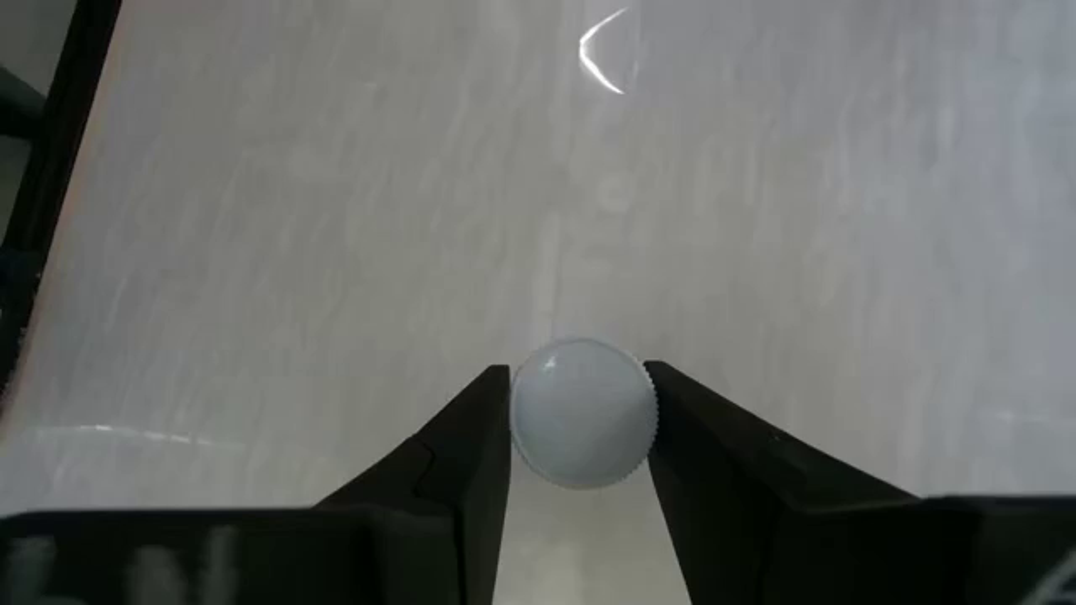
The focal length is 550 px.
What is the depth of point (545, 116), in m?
0.18
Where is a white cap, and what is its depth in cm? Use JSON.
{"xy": [580, 412], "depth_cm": 8.8}
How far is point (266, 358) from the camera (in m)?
0.17
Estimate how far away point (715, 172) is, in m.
0.17
